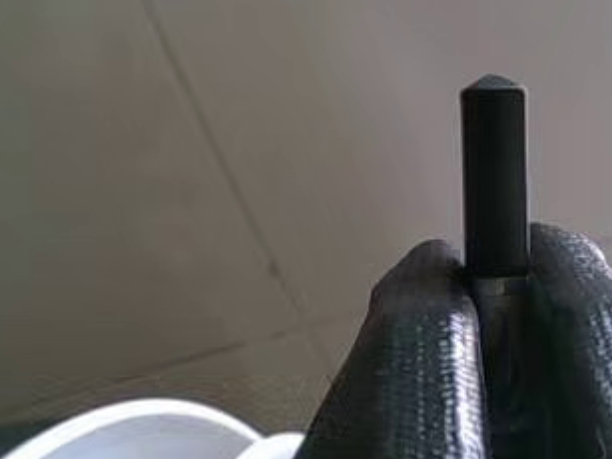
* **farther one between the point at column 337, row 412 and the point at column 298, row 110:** point at column 298, row 110
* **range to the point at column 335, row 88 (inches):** 12.2
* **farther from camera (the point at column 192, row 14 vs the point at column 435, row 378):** point at column 192, row 14
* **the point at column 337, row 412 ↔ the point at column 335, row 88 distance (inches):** 10.0
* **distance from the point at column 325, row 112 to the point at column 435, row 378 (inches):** 10.1
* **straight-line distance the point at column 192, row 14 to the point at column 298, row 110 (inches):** 2.1
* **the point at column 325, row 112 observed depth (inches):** 12.4
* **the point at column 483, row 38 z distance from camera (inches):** 11.3
